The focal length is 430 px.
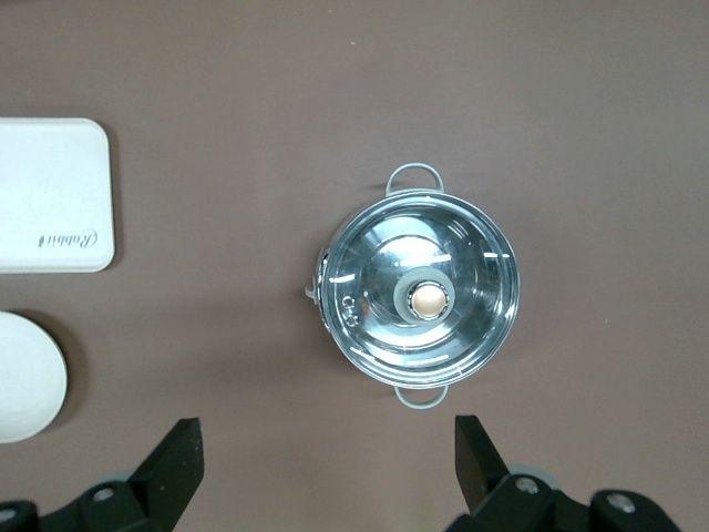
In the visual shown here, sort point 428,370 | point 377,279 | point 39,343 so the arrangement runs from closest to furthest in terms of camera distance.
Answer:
point 428,370 → point 377,279 → point 39,343

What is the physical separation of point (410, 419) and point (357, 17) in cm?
60.6

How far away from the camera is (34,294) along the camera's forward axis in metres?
0.641

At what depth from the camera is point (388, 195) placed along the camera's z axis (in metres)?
0.517

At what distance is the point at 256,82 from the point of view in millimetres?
615

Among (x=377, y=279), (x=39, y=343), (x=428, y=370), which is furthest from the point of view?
(x=39, y=343)

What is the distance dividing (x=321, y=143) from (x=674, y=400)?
0.685 m

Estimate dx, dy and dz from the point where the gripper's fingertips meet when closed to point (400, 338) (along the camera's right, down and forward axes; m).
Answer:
(0.069, 0.036, 0.414)

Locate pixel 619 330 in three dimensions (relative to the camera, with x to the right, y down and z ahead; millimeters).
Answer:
(410, 99, 664)

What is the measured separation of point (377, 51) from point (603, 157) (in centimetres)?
37.0

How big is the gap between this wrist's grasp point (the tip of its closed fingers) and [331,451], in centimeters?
56.3

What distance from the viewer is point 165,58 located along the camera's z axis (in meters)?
0.609

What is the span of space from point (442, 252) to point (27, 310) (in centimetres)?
62.8

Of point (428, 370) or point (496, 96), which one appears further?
point (496, 96)

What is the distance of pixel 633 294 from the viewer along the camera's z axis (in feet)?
2.161

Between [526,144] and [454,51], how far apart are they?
171 millimetres

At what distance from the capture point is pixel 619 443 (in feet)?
2.245

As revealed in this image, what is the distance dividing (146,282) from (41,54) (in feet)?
1.158

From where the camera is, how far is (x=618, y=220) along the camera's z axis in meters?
0.646

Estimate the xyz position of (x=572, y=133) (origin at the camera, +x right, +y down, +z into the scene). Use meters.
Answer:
(0.319, -0.199, 0.631)

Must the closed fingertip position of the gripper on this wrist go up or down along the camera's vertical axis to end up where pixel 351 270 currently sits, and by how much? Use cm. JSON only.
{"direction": "up", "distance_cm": 5.5}

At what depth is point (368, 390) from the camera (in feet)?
2.189

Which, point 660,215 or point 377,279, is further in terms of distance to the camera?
point 660,215

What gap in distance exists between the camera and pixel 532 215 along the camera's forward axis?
643mm

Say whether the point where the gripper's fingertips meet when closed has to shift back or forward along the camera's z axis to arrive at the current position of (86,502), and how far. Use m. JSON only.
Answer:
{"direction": "back", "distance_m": 0.064}

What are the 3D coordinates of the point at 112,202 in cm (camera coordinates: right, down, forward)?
(-36.2, -9.7, 62.9)

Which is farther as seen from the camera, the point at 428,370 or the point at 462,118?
the point at 462,118
